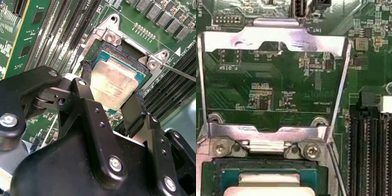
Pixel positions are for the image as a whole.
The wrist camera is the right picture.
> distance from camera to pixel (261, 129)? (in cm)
16.7 centimeters
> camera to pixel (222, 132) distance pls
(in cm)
16.4 centimeters
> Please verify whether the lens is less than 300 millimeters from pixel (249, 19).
Yep
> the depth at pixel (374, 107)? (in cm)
16.6 centimeters
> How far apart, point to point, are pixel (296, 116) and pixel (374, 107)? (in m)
0.039 meters
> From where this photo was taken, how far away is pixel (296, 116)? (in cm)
17.5 centimeters
